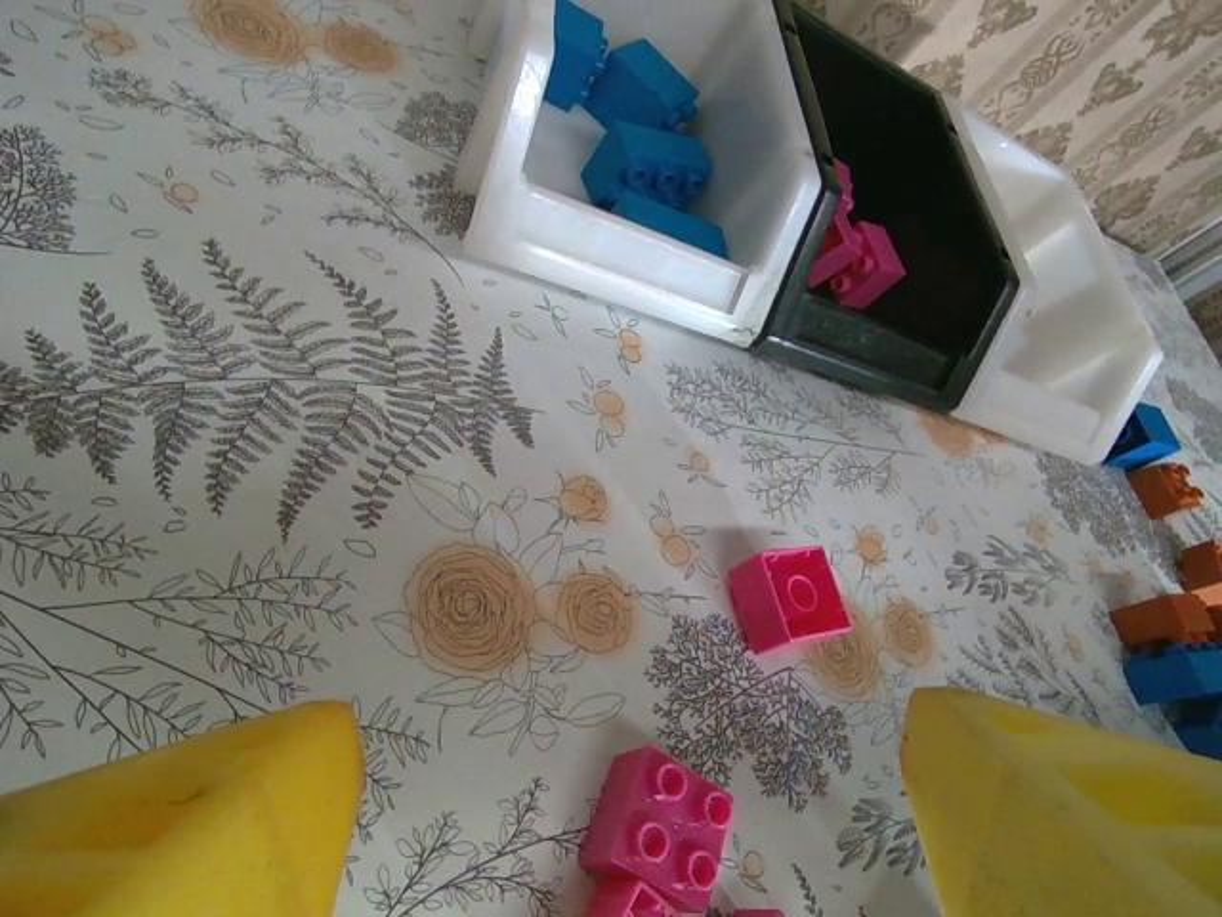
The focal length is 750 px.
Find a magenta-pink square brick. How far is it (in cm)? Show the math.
Pixel: (659, 826)
Opposite edges: (598, 801), (720, 850)
Apparent span = sqrt((720 - 598)^2 + (850 - 801)^2) = 131 px
Physical span: about 3.5 cm
Depth = focal length * physical span / apparent span = 750 * 3.5 / 131 = 20.0 cm
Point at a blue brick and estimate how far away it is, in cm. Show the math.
Pixel: (1148, 440)
Opposite edges: (1133, 469), (1163, 416)
Apparent span = sqrt((1163 - 1133)^2 + (469 - 416)^2) = 61 px
Physical span: about 3.8 cm
Depth = focal length * physical span / apparent span = 750 * 3.8 / 61 = 46.7 cm
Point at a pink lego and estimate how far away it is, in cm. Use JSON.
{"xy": [875, 272], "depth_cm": 37.6}
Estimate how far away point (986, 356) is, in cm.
34.4
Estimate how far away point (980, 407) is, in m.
0.355
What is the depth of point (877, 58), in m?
0.378
